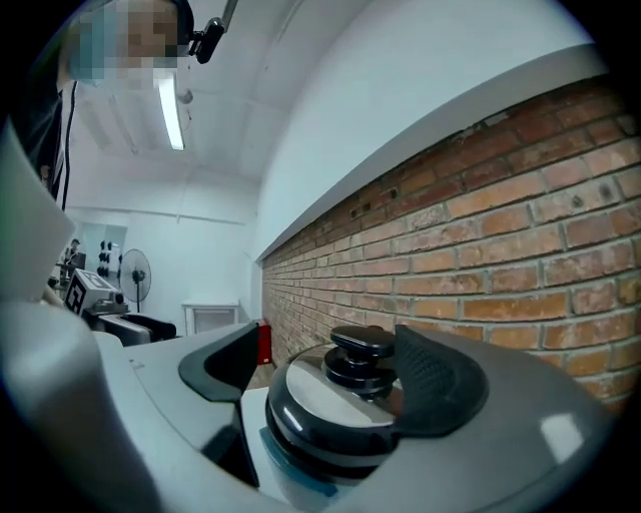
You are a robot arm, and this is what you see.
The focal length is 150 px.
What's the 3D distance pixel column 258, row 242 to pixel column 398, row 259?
1980 millimetres

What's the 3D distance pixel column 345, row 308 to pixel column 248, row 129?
2586 millimetres

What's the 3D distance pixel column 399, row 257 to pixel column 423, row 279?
96 millimetres

